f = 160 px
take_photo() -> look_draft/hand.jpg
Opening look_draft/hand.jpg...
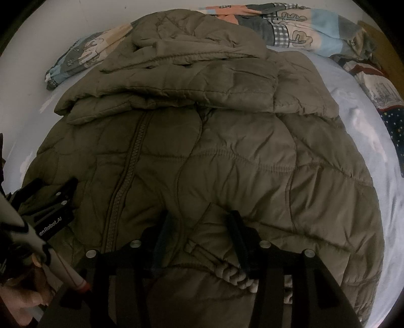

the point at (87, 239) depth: 106 millimeters
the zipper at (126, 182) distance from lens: 125 millimeters
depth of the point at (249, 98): 116 millimeters
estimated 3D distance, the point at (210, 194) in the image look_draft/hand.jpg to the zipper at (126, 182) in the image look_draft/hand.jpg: 74 millimeters
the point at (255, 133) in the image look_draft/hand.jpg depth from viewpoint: 132 millimeters
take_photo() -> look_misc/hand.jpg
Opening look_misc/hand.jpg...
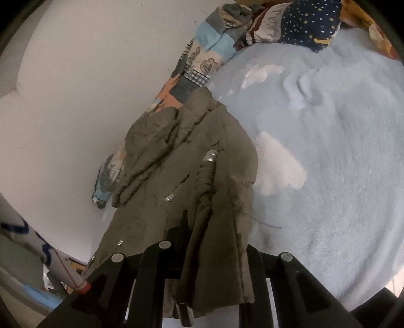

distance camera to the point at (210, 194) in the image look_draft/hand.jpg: 120 millimeters
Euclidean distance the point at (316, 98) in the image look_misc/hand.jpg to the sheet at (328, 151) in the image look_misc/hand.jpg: 98 millimeters
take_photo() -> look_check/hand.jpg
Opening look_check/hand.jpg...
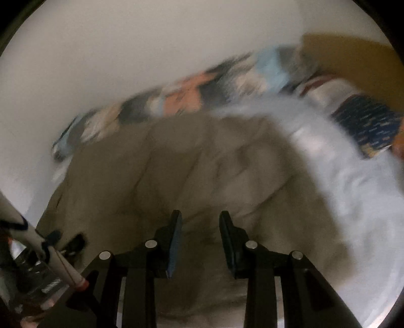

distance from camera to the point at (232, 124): 230 millimeters
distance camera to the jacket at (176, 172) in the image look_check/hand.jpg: 175 millimeters
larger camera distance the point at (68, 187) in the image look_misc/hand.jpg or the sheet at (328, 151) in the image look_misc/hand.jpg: the point at (68, 187) in the image look_misc/hand.jpg
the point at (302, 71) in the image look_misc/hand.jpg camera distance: 204 millimeters
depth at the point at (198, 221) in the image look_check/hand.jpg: 136 millimeters
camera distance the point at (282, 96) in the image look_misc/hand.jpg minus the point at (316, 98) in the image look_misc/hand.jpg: 57 millimeters
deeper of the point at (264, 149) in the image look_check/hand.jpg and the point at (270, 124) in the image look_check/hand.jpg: the point at (270, 124) in the image look_check/hand.jpg
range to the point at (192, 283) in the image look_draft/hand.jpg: 94 millimeters
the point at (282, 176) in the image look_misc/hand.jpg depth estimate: 156 millimeters
